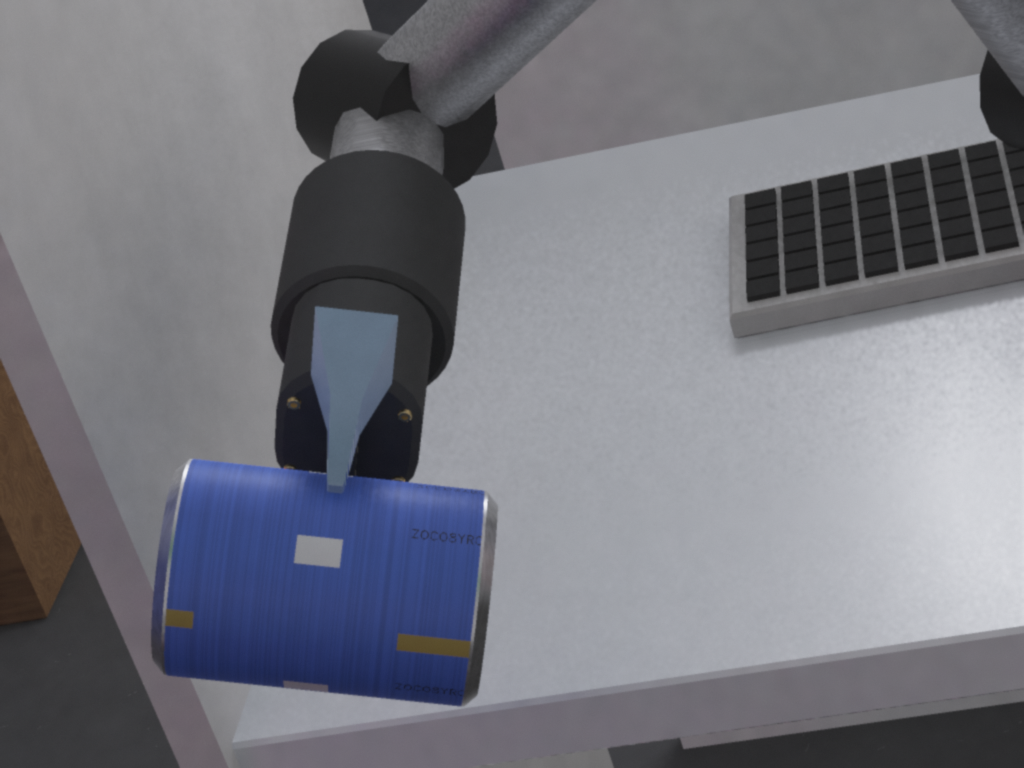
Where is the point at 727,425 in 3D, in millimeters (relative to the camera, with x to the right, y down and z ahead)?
(98, 19, 1102)

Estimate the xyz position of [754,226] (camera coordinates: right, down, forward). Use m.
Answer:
(0.122, -0.079, 1.225)

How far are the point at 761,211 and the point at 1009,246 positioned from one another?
146 millimetres

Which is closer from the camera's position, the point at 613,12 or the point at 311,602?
the point at 311,602

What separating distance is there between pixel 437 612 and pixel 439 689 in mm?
31

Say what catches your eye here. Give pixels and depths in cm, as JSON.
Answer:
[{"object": "can", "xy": [324, 583], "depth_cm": 79.4}]

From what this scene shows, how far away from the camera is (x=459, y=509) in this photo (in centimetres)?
81.2

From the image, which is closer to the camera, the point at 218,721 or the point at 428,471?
the point at 218,721

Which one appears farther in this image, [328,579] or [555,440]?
[555,440]

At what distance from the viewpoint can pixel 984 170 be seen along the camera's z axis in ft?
3.963

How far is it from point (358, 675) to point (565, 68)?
942 millimetres

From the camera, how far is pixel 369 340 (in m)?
0.827

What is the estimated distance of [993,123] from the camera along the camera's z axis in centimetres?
101.7

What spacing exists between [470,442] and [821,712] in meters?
0.266

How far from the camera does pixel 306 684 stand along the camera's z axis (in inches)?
32.08

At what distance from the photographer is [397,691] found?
0.814m

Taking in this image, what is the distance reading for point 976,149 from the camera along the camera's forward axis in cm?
123.0

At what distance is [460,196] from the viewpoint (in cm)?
139.6
